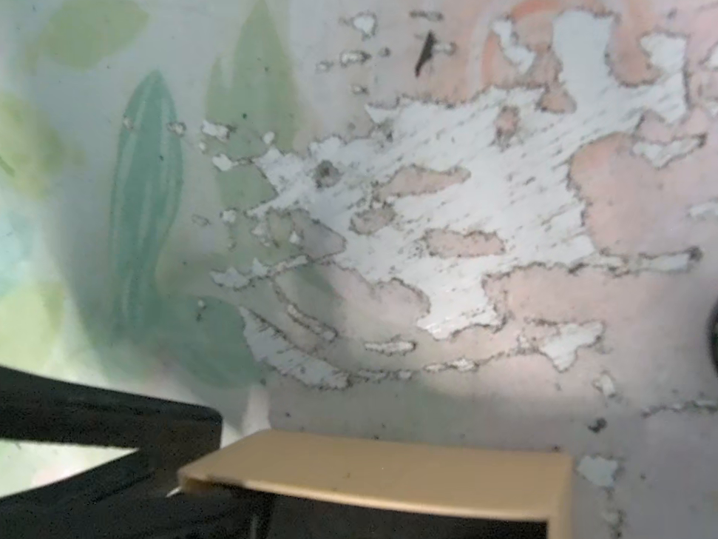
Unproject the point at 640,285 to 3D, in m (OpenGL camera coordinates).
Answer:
(0.053, -0.003, -0.085)

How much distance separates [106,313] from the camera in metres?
0.157

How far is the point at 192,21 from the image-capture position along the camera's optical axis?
0.134 m

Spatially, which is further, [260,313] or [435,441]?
[260,313]

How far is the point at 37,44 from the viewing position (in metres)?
0.161

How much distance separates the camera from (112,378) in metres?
0.158

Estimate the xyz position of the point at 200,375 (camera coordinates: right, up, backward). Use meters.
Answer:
(-0.040, -0.027, -0.141)

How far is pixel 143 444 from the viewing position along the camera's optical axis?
116 millimetres

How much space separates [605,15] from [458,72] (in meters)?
0.029

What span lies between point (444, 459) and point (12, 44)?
160 millimetres

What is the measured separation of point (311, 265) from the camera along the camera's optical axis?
12.2 centimetres

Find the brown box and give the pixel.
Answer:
[379,466]

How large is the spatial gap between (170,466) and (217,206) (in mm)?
58

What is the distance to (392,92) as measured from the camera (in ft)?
0.356

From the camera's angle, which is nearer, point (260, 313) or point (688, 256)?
point (688, 256)

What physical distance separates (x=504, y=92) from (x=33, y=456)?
181 mm

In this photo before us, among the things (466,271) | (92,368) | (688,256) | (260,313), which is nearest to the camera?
(688,256)

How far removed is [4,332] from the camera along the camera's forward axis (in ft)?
0.593
